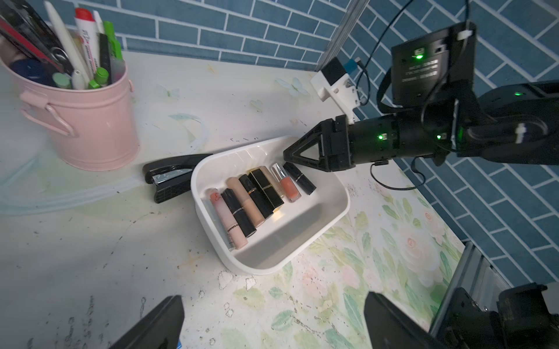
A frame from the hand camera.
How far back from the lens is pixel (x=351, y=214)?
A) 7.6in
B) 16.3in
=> B) 16.3in
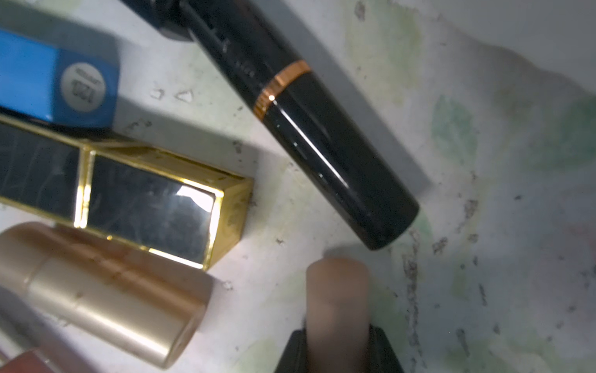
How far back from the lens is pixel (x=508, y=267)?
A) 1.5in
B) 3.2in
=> B) 3.2in
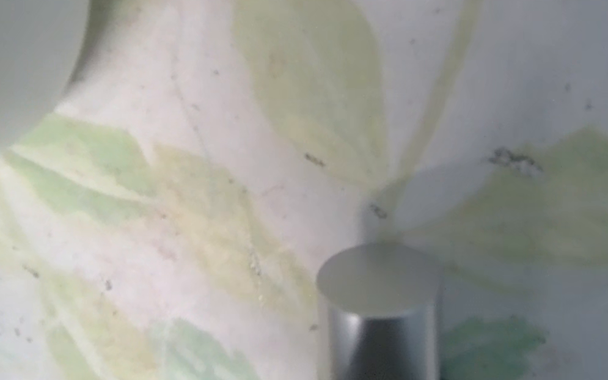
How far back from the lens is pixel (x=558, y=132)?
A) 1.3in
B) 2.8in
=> B) 2.8in
